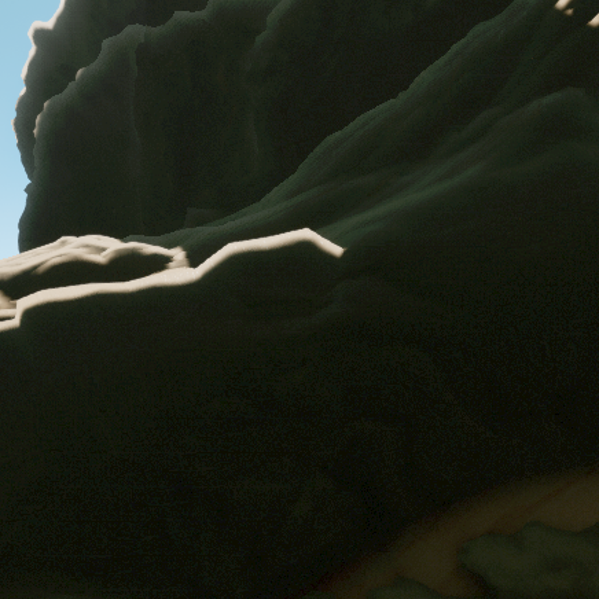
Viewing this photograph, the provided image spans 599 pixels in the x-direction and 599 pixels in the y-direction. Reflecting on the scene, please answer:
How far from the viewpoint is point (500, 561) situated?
7.87 metres

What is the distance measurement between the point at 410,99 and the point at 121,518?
13.3 meters

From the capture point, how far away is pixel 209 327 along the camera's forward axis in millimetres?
7311

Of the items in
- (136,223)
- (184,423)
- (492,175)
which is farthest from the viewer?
(136,223)

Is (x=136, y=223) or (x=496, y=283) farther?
(x=136, y=223)

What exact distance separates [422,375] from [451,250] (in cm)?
266

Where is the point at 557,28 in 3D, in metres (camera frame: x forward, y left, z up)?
(11.12, -5.52, 5.80)

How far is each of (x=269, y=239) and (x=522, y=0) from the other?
12.1 m

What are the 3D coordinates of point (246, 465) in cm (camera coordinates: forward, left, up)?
(808, 102, -321)

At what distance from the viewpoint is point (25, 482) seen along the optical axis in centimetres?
695

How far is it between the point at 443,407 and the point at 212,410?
460 centimetres

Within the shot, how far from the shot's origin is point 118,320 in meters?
7.02

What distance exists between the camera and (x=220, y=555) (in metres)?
7.84

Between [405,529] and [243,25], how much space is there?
94.8ft

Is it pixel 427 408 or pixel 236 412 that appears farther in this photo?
pixel 427 408

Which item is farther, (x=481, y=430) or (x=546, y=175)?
(x=481, y=430)

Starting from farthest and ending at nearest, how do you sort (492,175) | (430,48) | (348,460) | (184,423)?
(430,48), (348,460), (492,175), (184,423)

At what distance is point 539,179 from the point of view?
760 centimetres

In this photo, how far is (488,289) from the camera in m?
7.82

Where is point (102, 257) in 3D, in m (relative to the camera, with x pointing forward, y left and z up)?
(10.14, 4.68, 0.96)

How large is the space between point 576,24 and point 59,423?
1352cm

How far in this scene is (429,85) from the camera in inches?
528

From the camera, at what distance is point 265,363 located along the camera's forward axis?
8.07m
